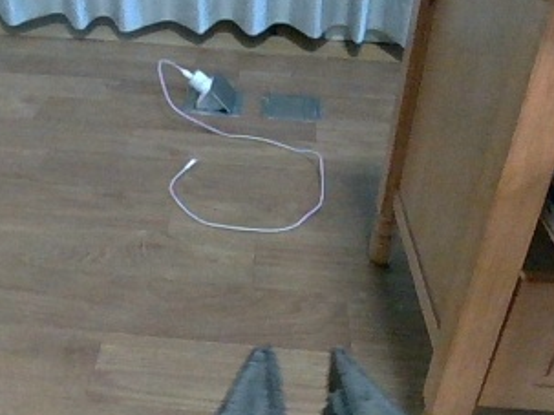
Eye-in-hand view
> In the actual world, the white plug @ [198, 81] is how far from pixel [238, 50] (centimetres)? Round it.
about 30 cm
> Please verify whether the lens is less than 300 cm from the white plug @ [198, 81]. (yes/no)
yes
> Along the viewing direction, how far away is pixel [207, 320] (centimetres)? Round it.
about 92 cm
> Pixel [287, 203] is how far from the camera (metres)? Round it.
about 1.17 m
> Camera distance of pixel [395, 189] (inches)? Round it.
about 38 in
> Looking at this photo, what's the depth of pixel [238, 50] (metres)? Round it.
about 1.75 m
